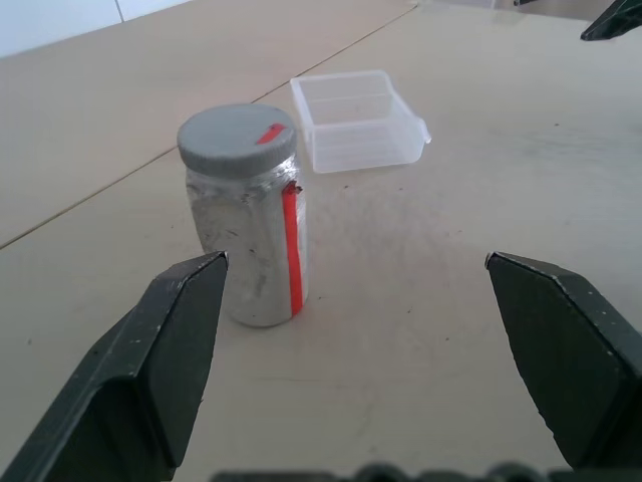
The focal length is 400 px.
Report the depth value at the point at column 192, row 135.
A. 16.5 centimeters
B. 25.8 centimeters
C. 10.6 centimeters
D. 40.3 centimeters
A.
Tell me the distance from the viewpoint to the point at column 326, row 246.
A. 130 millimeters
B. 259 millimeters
B.
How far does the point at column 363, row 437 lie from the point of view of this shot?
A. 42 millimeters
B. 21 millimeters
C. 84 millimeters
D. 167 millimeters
D.
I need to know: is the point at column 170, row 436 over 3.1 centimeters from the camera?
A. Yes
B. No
A.
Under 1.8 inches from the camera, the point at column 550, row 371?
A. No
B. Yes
A.
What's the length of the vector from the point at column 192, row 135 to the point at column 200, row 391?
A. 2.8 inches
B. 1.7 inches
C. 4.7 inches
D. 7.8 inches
C.
